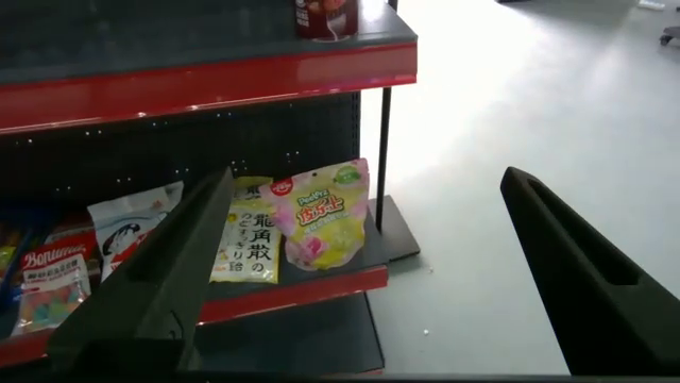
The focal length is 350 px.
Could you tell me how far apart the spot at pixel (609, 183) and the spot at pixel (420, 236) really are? 0.98m
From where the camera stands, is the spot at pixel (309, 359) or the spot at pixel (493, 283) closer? the spot at pixel (309, 359)
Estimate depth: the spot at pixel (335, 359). 0.94m
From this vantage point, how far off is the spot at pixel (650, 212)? 1.54m
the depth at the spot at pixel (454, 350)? 1.15m
